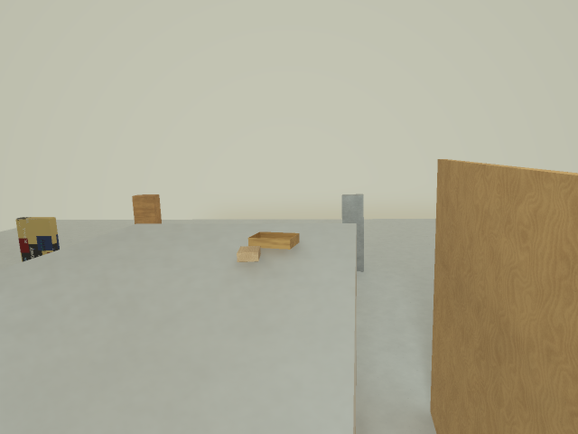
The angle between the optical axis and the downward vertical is 81°.
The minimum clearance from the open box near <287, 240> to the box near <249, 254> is 61 mm.
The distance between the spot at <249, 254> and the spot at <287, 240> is 139 mm.
